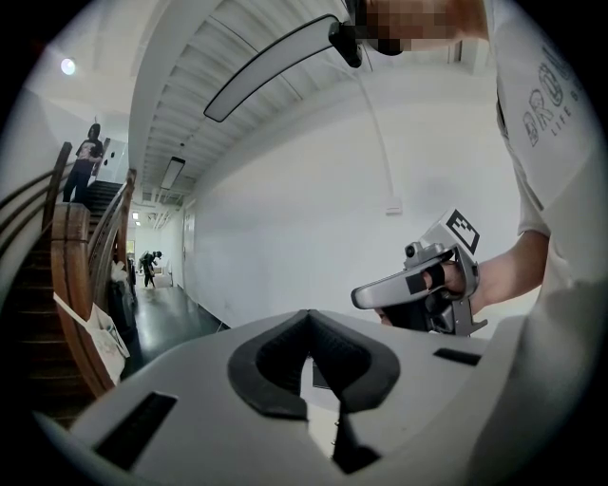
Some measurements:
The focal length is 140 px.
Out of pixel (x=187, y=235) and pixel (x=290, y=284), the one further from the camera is pixel (x=187, y=235).
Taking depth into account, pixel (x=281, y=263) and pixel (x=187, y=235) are 110.1 inches apart.
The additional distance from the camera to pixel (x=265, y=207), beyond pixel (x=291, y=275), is 6.9 inches.
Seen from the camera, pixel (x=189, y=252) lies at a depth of 97.6 inches.
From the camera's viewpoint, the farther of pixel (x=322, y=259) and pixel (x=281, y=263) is pixel (x=281, y=263).
